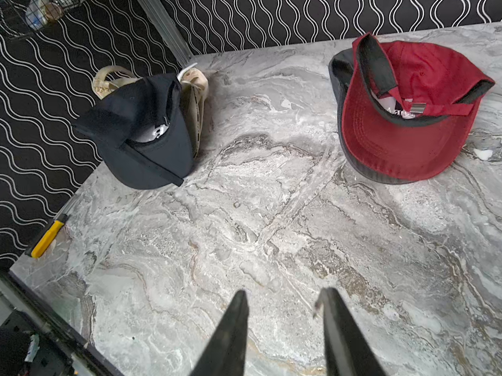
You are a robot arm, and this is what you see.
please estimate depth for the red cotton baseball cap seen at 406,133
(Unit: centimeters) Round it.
approx. 40 cm

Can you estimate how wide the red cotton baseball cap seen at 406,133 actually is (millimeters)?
approx. 221 mm

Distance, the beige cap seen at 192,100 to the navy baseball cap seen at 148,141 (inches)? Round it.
approx. 5 in

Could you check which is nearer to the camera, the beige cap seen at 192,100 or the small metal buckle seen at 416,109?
the small metal buckle

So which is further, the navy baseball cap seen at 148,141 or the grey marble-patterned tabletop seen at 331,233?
the navy baseball cap

